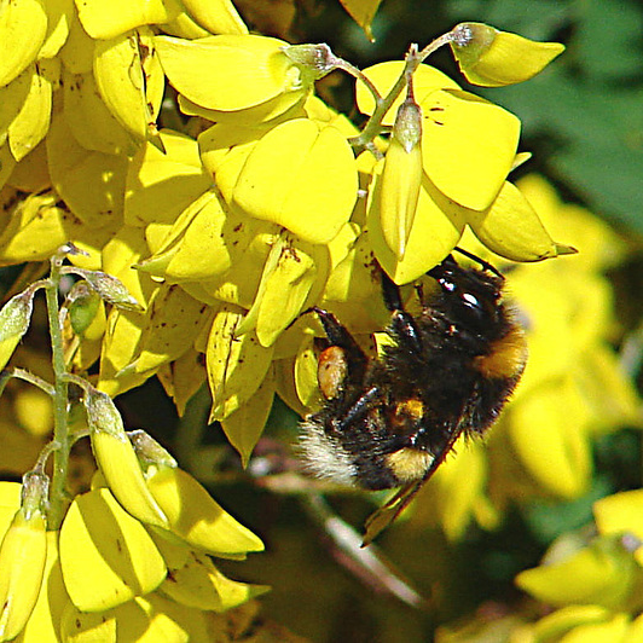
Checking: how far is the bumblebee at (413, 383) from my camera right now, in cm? 15.2 centimeters.
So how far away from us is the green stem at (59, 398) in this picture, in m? 0.140 meters.
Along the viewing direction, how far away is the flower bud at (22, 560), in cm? 13.7 centimeters.
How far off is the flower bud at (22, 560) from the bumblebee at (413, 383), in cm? 3.3 centimeters.
